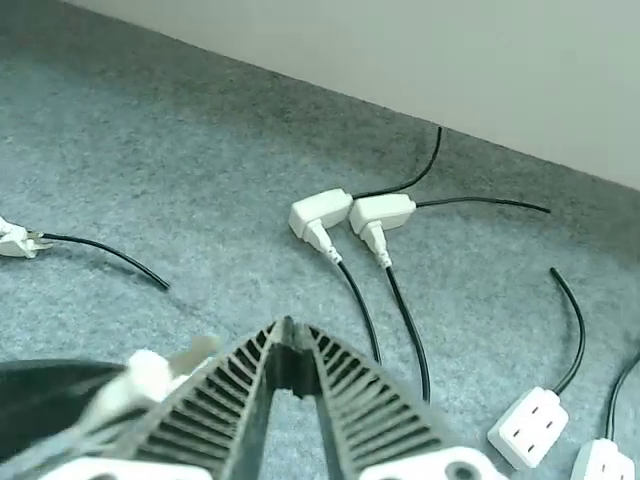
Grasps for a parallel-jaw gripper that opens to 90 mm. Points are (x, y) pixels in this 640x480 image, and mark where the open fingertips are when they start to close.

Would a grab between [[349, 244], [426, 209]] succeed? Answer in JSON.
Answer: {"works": true}

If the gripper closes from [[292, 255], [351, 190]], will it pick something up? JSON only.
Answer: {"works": true}

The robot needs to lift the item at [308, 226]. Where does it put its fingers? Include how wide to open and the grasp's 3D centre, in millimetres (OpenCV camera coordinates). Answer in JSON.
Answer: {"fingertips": [[340, 284], [357, 194]], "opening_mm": 89, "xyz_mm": [15, -3, 365]}

